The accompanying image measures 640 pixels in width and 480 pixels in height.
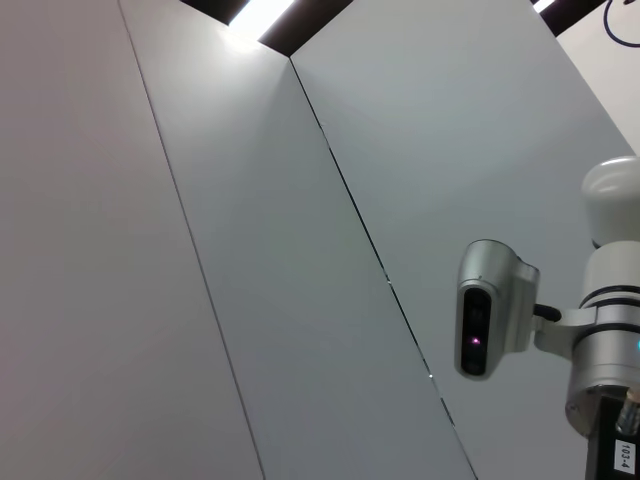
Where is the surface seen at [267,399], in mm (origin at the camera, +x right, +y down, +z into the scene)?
(-50, 173, 673)

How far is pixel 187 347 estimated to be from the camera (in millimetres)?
623

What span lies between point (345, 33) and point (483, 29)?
0.276m

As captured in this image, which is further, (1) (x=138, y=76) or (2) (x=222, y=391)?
(1) (x=138, y=76)

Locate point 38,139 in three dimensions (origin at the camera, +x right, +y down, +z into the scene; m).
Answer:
(-0.275, -0.104, 0.615)

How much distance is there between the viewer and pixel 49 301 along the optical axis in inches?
20.85

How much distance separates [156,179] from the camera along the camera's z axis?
0.724 metres

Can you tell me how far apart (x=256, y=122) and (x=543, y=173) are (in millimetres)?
444

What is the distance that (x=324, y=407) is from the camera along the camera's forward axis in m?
0.739

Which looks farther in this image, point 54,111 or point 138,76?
point 138,76

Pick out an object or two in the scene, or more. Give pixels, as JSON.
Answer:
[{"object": "ceiling light", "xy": [254, 15]}]

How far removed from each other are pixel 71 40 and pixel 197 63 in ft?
0.762

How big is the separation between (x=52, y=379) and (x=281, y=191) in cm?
50.4

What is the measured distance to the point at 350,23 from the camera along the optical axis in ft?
3.704

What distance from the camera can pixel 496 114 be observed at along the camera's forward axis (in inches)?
36.71

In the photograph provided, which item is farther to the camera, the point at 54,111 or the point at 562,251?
the point at 562,251

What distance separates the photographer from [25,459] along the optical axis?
0.445 meters

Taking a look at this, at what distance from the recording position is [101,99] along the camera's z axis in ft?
2.368
